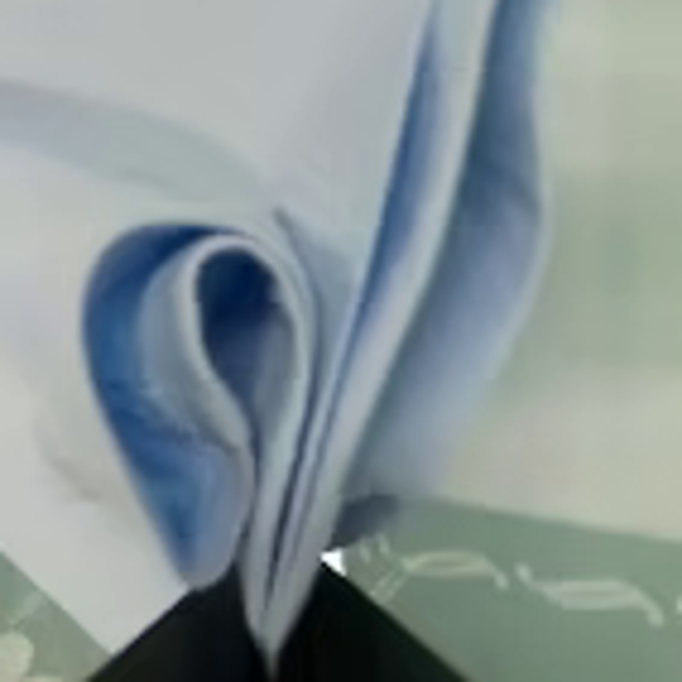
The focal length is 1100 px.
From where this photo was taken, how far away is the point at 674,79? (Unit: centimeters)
19.1 cm
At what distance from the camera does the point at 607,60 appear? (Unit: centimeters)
19.6 cm
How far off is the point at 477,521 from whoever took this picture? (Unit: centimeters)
25.5 cm
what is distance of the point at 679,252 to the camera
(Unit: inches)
8.1 in
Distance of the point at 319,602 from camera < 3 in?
no
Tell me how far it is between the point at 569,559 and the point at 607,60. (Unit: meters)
0.110 m
